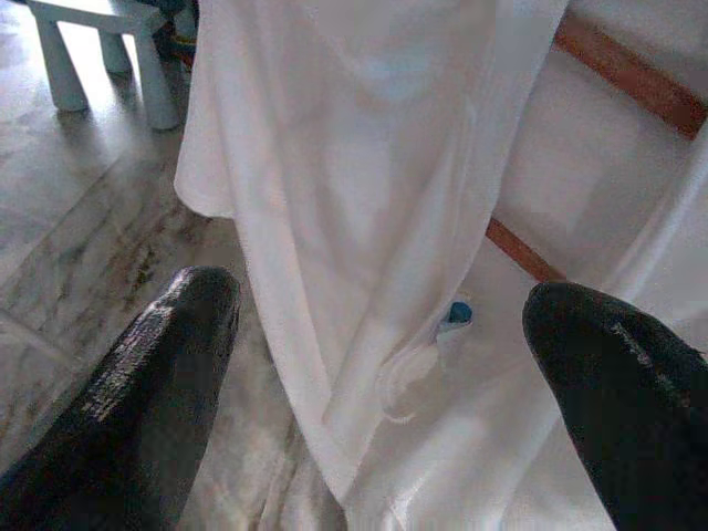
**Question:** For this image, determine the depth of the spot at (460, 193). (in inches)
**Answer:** About 6.1 inches

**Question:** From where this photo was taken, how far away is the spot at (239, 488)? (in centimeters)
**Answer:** About 71.9 centimeters

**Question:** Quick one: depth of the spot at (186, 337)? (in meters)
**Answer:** About 0.070 meters

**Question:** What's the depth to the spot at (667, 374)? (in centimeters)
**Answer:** About 6.5 centimeters

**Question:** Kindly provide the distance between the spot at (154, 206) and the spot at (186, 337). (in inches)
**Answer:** About 43.2 inches

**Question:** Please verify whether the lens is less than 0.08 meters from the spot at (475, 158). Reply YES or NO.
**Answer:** NO

